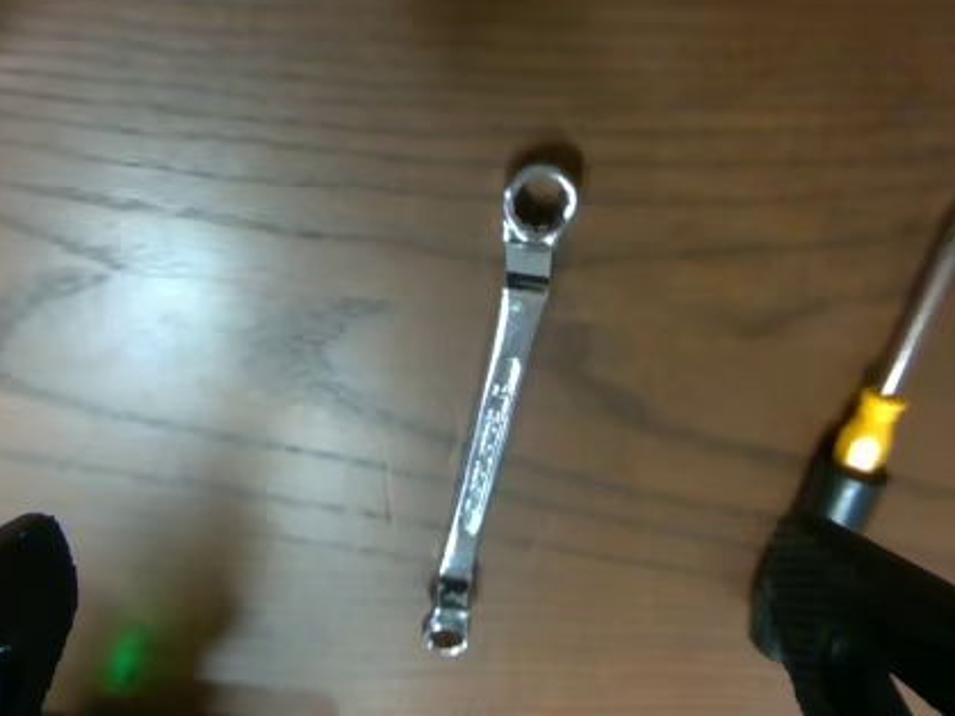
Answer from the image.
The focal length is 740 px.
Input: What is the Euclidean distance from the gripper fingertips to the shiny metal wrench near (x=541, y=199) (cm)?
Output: roughly 11.7 centimetres
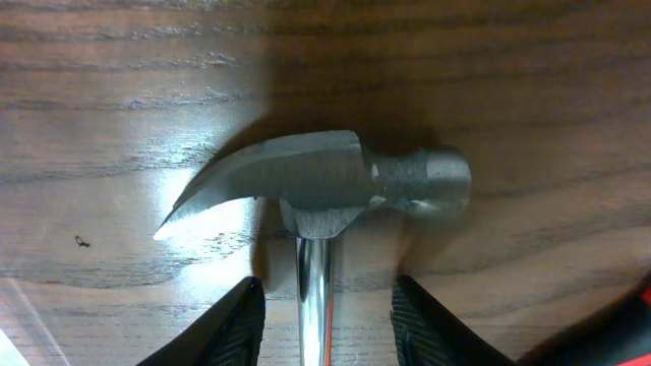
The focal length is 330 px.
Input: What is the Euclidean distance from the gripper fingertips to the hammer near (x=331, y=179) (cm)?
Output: roughly 4.6 centimetres
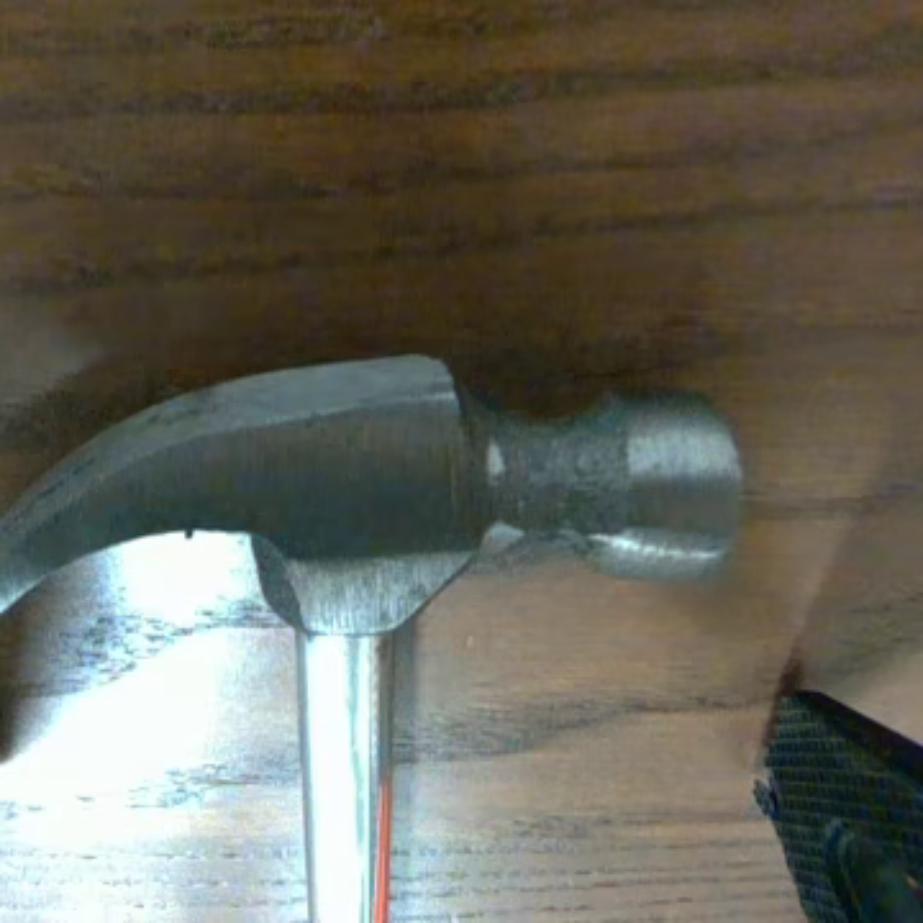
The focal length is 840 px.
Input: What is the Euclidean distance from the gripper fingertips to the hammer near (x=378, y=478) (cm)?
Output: roughly 4.5 centimetres
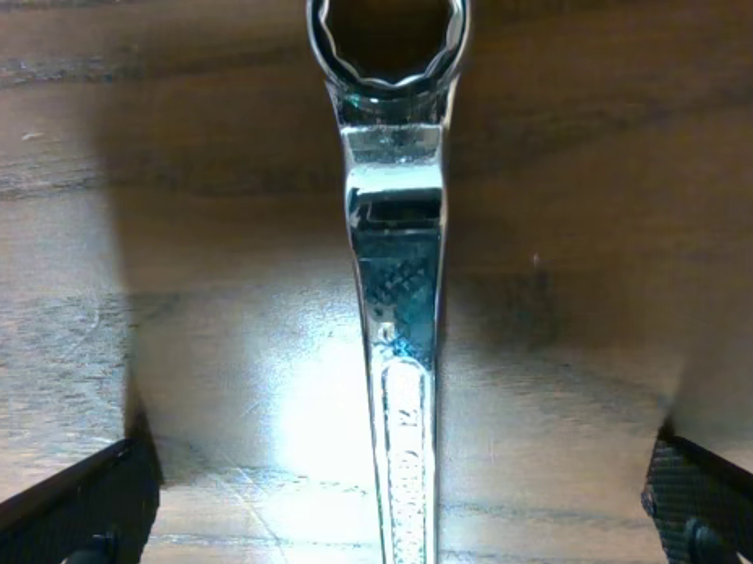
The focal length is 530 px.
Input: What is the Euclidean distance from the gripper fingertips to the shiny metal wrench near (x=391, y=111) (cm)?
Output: roughly 6.4 centimetres
